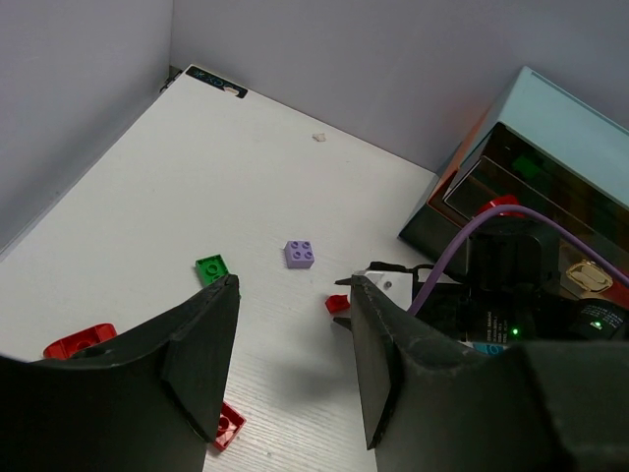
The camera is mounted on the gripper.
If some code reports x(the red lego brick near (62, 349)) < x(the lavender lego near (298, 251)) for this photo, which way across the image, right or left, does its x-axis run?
Right.

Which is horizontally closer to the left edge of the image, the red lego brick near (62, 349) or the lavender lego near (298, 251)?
The red lego brick.

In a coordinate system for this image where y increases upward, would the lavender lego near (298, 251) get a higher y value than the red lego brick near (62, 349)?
Yes.

